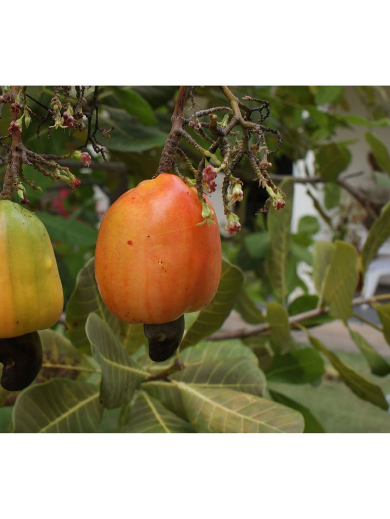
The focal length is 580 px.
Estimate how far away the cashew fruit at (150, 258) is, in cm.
32.6
